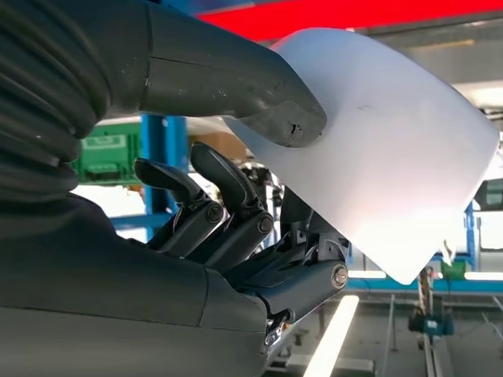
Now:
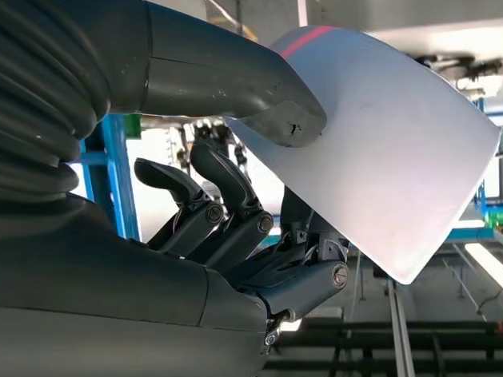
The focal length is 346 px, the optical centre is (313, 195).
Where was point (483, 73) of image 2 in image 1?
out of view
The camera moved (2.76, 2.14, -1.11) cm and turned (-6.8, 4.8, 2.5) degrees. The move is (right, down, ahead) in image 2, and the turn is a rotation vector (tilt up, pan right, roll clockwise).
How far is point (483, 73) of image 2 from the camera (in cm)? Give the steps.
Same point in image 1: out of view, so can't triangulate
Depth ≈ 106.8 cm
